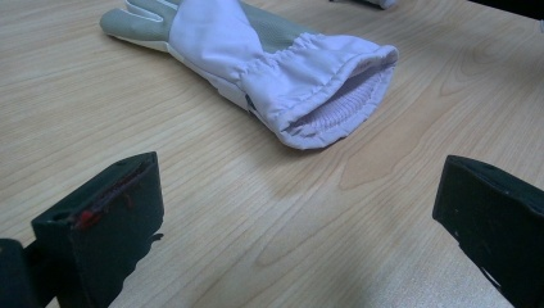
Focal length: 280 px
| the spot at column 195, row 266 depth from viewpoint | 11.5 cm |
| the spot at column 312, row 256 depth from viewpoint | 12.0 cm |
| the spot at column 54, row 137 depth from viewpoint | 16.2 cm |
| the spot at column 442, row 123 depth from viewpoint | 18.6 cm |
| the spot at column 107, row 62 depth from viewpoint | 22.2 cm |
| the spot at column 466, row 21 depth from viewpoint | 31.0 cm |
